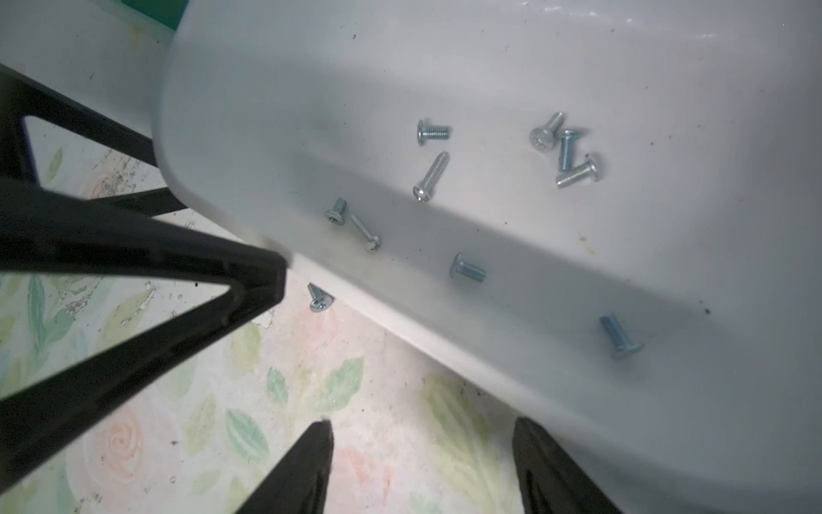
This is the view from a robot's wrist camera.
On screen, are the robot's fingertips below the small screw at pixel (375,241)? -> yes
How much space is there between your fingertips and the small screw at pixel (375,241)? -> 8.1 cm
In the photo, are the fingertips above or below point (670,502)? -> above
